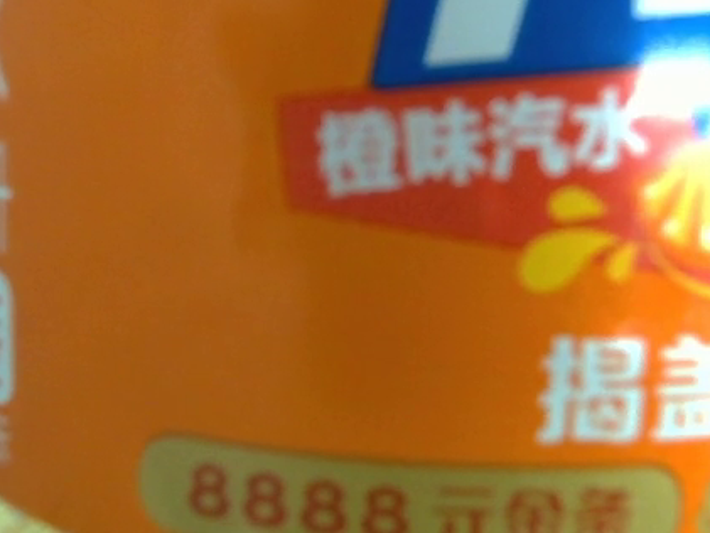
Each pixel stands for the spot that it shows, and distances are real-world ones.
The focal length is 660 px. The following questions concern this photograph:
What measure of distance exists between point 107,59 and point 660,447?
0.170 ft

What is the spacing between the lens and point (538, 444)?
5.0 centimetres

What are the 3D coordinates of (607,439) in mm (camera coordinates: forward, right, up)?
(51, 19, -13)

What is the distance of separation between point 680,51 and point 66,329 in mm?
52

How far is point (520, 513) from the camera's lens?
0.167 feet

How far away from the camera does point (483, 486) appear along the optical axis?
0.05 meters

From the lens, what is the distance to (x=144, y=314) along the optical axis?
5.2 cm

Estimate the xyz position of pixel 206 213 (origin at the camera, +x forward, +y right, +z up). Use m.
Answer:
(0.049, -0.011, 0.004)

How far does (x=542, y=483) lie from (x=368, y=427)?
14 mm

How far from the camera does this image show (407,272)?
0.05 metres

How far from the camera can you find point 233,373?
0.05m

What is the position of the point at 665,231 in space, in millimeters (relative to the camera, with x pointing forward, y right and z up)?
(49, 23, 3)

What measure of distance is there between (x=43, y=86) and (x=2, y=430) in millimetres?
31

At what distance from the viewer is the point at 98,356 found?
0.05 metres

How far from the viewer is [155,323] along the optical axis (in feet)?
0.17

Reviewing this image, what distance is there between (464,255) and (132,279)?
0.084 ft

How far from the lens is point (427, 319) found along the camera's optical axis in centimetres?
4.9

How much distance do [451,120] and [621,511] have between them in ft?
0.11
